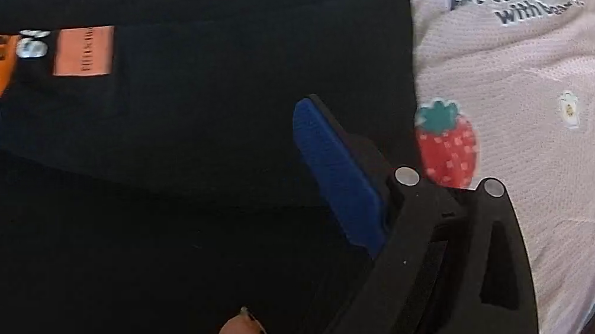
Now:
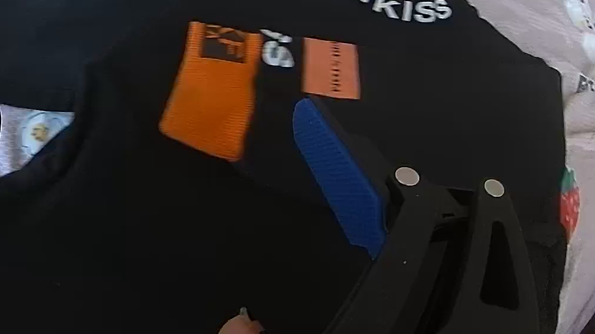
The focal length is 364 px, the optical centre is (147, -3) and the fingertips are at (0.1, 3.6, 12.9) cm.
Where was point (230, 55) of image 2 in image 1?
out of view
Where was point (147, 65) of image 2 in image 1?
out of view
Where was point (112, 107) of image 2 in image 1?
out of view
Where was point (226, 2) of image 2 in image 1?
[8, 13]
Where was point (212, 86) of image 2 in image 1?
out of view
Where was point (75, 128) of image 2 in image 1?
out of view
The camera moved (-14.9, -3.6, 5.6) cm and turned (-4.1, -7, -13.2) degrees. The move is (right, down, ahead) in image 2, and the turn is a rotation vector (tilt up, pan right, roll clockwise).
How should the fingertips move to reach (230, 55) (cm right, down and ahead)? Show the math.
In image 1: out of view, so can't triangulate
Depth by eye ≈ 23.3 cm
Right of the camera = (x - centre x) * depth / focal length = (230 - 147) * 23.3 / 364 = 5.3 cm
Down from the camera = (y - centre y) * depth / focal length = (55 - (-3)) * 23.3 / 364 = 3.7 cm
Offset = (right, down, depth) - fingertips = (5.3, 3.7, 23.3) - (0.1, 3.6, 12.9) = (5.2, 0.1, 10.4) cm
If I closed now, would that point be between the fingertips? no
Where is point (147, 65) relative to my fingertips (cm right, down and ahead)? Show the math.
In image 1: out of view, so can't triangulate
Depth by eye ≈ 23.0 cm
Right of the camera = (x - centre x) * depth / focal length = (147 - 147) * 23.0 / 364 = 0.0 cm
Down from the camera = (y - centre y) * depth / focal length = (65 - (-3)) * 23.0 / 364 = 4.3 cm
Offset = (right, down, depth) - fingertips = (0.0, 4.3, 23.0) - (0.1, 3.6, 12.9) = (-0.1, 0.7, 10.1) cm
If I closed now, would that point be between the fingertips? no
